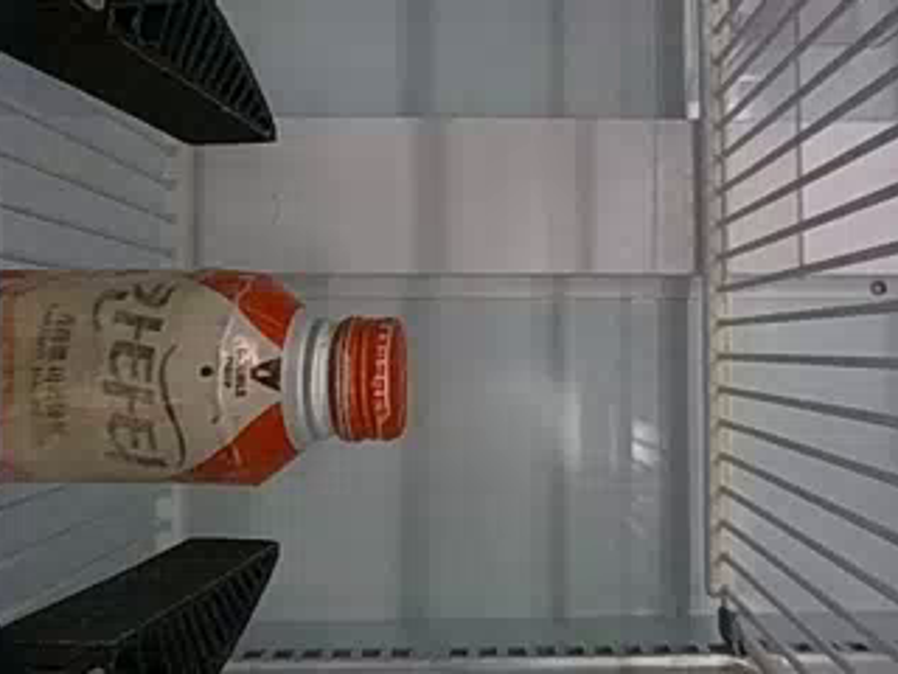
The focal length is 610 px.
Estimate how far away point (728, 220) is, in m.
0.302
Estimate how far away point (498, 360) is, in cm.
33.7
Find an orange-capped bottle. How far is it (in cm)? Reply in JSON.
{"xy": [175, 377], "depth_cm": 15.4}
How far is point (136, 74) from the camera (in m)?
0.135
